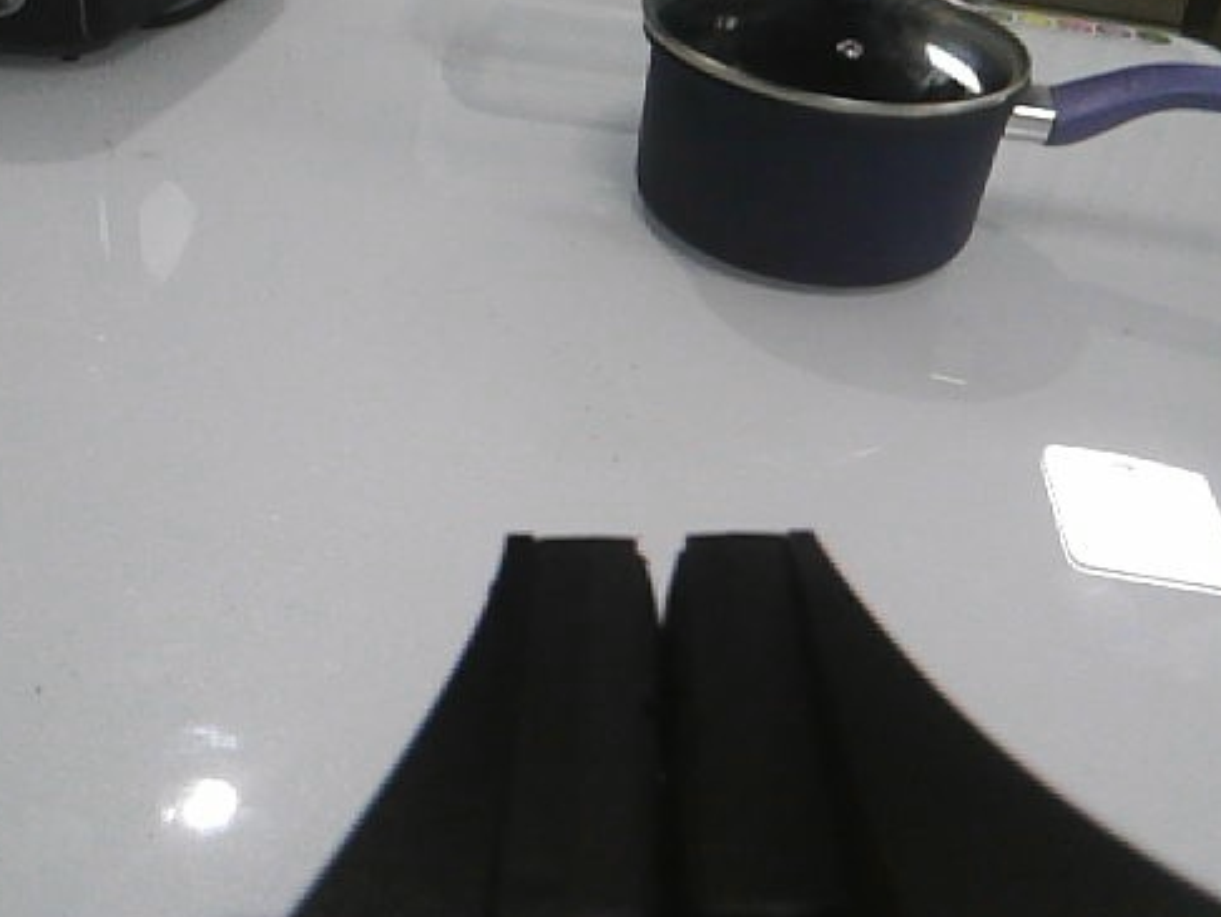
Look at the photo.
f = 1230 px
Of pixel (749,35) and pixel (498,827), pixel (498,827) is higher.
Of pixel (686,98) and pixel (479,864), pixel (686,98) is lower.
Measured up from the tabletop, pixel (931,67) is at 9.6 centimetres.
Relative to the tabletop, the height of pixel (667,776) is 19.9 centimetres.
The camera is 27.3 centimetres above the tabletop.
